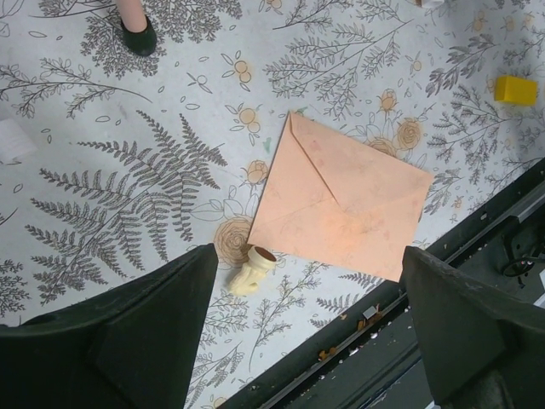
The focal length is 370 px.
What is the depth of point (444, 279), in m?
0.11
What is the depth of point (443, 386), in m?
0.11
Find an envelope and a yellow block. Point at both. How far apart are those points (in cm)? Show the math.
Envelope: at (342, 196), depth ~ 32.5 cm
Yellow block: at (515, 89), depth ~ 38.7 cm
Gap in the image plane ~ 22.2 cm
Depth gap = 38.7 - 32.5 = 6.2 cm
Total distance = sqrt(gap in the image plane**2 + depth gap**2) = sqrt(22.2**2 + 6.2**2) = 23.0 cm
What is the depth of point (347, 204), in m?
0.33
